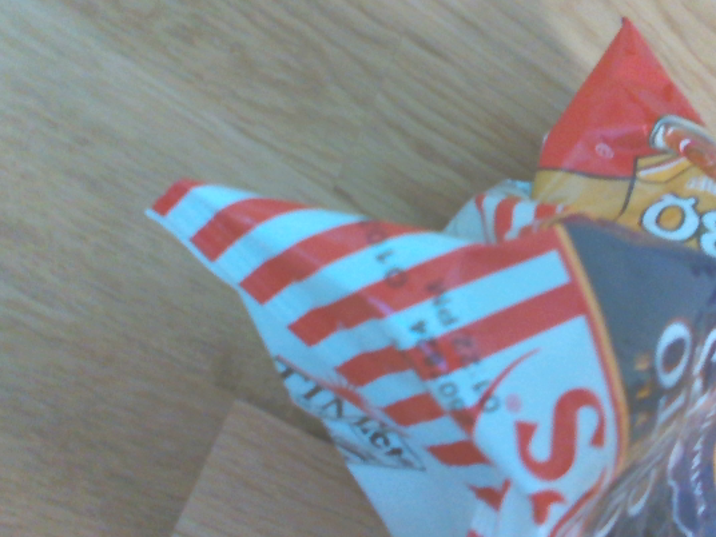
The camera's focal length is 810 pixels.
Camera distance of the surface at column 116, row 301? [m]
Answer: 0.153 m
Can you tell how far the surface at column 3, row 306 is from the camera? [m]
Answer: 0.144 m
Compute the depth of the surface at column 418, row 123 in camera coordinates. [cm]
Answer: 19.2 cm
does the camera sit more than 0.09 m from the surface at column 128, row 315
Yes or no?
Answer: Yes
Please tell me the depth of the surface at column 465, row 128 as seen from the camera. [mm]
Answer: 201 mm
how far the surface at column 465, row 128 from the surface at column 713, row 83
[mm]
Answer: 107 mm
